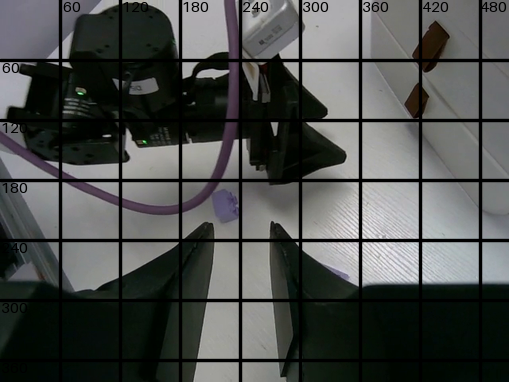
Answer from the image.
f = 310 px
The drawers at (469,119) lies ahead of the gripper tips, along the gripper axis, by 130mm.
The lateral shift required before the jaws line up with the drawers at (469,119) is 184mm right.
